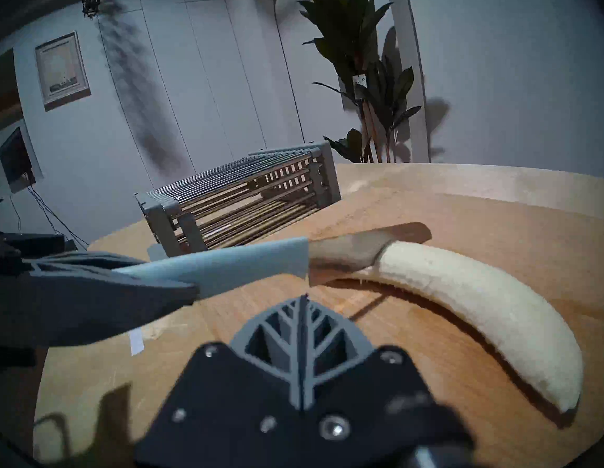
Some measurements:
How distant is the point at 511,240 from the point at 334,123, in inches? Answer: About 82.5 inches, straight-line.
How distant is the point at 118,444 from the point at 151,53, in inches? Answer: About 106.8 inches, straight-line.
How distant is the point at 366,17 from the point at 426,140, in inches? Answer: About 30.7 inches, straight-line.
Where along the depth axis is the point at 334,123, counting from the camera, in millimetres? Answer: 2047 millimetres, roughly.
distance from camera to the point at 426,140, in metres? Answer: Estimated at 1.496 metres.
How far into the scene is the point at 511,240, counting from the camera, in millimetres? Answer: Around 162 millimetres.
